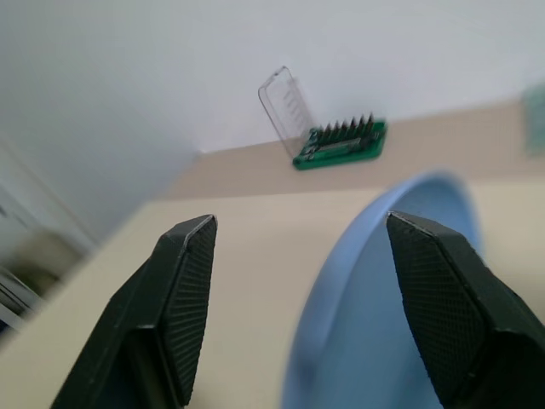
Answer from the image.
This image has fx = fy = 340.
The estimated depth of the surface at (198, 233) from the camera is 8 cm.
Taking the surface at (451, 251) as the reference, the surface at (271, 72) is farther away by 63 cm.
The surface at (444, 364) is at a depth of 7 cm.
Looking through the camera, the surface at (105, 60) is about 85 cm away.
